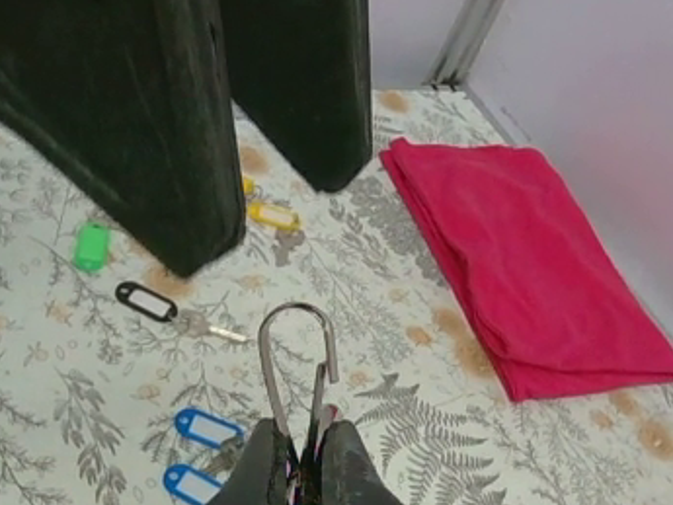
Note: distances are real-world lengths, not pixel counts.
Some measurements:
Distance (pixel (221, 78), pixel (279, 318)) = 51 cm
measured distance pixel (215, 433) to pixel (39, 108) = 43 cm
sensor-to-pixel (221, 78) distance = 10 cm
